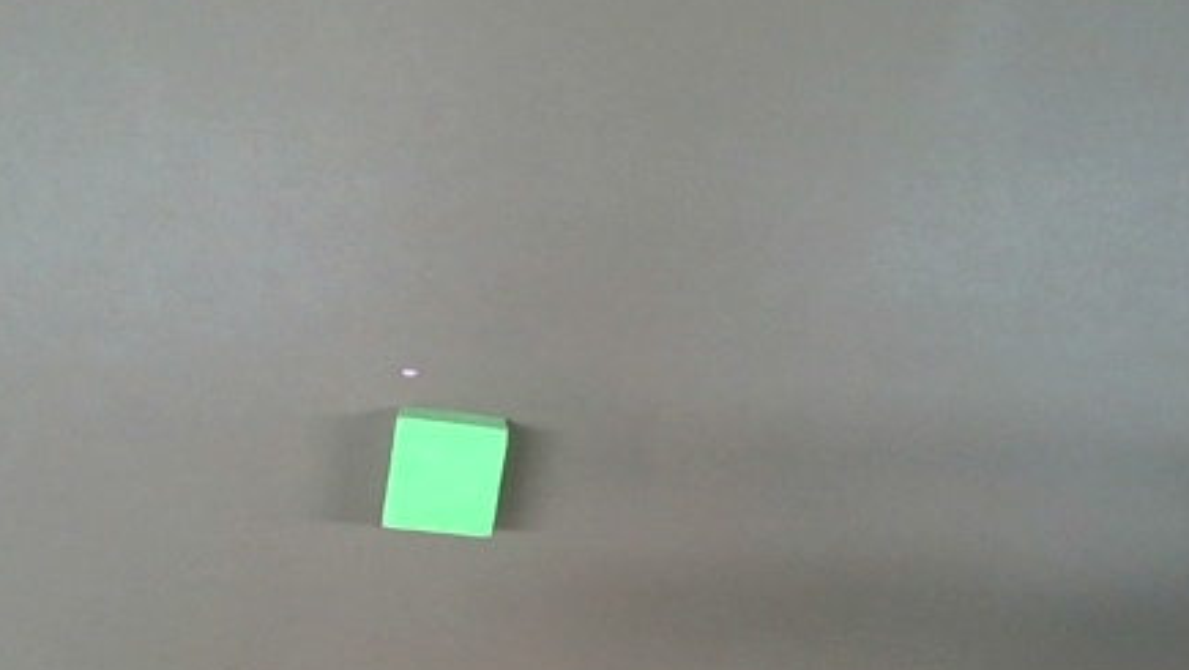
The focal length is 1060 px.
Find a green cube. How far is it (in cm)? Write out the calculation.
Pixel: (444, 479)
Edges: (436, 533), (454, 413)
Span in the image = sqrt((454 - 436)**2 + (533 - 413)**2) = 121 px
Physical span ~ 6.5 cm
Distance from the camera = focal length * physical span / span in the image = 1060 * 6.5 / 121 = 56.9 cm
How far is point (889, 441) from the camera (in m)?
0.619
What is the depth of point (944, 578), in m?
0.632
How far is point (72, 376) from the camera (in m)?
0.617
